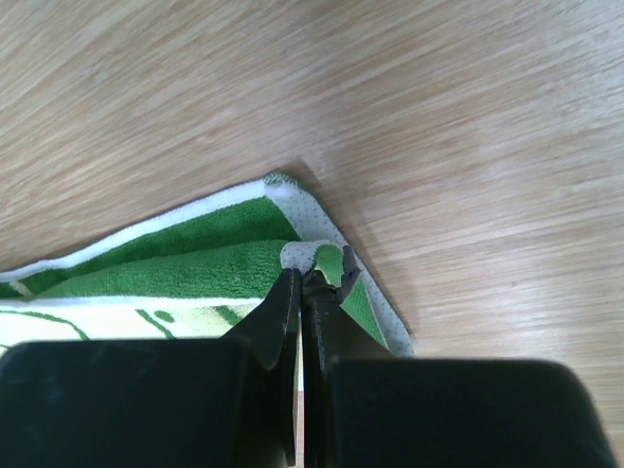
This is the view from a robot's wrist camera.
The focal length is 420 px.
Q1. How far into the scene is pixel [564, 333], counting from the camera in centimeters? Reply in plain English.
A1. Pixel [564, 333] is at a depth of 16.8 cm.

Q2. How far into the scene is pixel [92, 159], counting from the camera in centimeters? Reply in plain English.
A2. Pixel [92, 159] is at a depth of 17.8 cm.

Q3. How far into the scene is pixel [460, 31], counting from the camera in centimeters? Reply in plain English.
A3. Pixel [460, 31] is at a depth of 11.2 cm.

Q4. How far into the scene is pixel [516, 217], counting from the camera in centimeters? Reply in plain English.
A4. Pixel [516, 217] is at a depth of 14.2 cm.

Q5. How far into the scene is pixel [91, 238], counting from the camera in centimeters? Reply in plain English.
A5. Pixel [91, 238] is at a depth of 21.2 cm.

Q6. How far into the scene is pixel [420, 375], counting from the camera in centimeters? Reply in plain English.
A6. Pixel [420, 375] is at a depth of 3.3 cm.

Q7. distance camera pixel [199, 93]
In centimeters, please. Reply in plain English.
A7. The image puts pixel [199, 93] at a depth of 14.5 cm.

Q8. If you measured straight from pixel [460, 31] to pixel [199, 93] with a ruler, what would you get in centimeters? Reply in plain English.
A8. The segment joining pixel [460, 31] and pixel [199, 93] has a length of 8.7 cm.

